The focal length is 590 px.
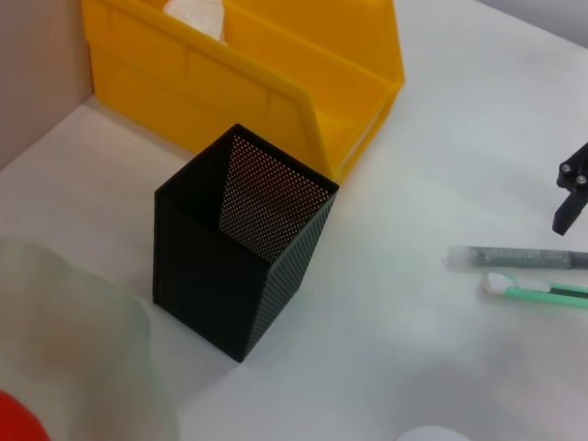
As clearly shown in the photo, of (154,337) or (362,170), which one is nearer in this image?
(154,337)

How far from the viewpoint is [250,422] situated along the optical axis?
0.34 metres

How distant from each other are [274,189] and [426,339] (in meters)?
0.15

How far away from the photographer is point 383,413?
1.194 ft

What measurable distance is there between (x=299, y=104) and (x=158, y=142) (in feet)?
0.49

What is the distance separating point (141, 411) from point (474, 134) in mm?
392

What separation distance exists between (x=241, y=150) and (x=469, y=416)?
0.22 m

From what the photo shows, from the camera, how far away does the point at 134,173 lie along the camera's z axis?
442 mm

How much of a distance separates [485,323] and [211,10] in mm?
320

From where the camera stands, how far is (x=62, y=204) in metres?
0.41

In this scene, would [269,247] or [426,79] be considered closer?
[269,247]

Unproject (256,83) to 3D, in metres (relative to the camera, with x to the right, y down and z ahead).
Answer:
(-0.024, -0.087, 0.372)

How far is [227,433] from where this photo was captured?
338 mm

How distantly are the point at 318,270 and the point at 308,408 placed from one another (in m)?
0.10

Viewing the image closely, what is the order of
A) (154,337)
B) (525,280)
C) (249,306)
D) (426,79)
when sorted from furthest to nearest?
(426,79) → (525,280) → (154,337) → (249,306)

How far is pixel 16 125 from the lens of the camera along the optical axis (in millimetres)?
412

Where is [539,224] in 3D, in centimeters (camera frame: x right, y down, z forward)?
(20.3, 0.4, 49.3)

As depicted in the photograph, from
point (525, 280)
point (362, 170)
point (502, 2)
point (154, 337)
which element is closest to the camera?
point (154, 337)

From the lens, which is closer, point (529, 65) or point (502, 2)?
point (529, 65)

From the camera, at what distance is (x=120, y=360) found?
311 mm

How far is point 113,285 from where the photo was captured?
32.3cm

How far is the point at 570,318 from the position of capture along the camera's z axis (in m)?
0.44

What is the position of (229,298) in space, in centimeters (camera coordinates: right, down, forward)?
(-3.5, 4.3, 32.1)
